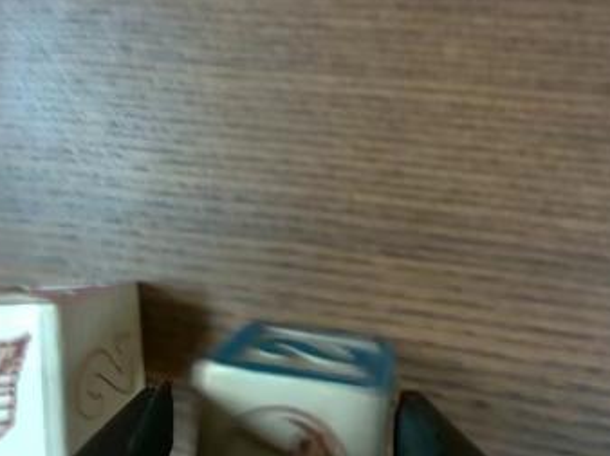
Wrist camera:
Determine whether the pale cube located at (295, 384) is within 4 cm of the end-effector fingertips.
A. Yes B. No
A.
